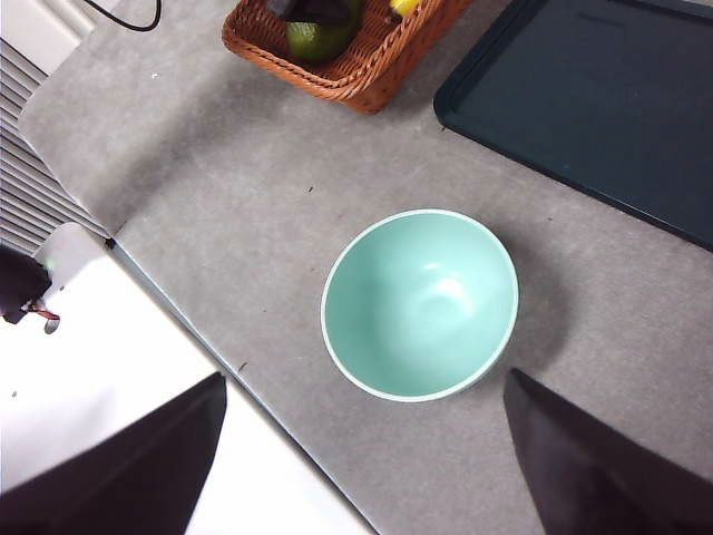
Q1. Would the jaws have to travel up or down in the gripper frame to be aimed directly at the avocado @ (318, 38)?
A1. up

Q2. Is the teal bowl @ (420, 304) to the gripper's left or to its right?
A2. right

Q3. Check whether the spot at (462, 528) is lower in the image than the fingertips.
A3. yes

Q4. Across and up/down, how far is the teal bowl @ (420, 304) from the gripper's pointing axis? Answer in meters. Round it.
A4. right by 0.04, then down by 0.08

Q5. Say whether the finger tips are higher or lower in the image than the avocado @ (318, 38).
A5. lower

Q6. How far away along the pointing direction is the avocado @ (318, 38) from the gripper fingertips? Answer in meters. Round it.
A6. 0.39

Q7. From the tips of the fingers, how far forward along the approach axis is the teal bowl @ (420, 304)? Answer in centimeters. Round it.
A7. 21

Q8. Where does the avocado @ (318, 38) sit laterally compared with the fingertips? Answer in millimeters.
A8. left by 42

